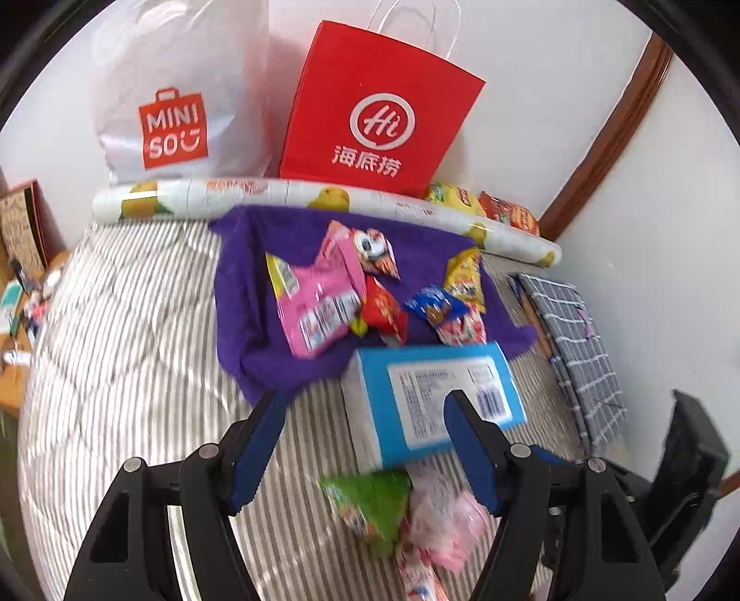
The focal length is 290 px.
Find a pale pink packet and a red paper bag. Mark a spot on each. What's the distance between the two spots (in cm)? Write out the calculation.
Pale pink packet: at (317, 299), depth ≈ 23.1 cm
Red paper bag: at (379, 111), depth ≈ 28.3 cm
Gap across the image ≈ 24.8 cm
Depth gap = 28.3 − 23.1 = 5.2 cm
Straight-line distance = √(gap across the image² + depth gap²) = √(24.8² + 5.2²) = 25.3 cm
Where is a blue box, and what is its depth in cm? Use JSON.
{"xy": [394, 391], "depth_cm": 19.9}
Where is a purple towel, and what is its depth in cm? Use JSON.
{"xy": [250, 339], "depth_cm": 20.9}
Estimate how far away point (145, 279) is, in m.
0.239
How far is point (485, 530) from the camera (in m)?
0.205
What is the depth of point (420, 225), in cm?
39.0
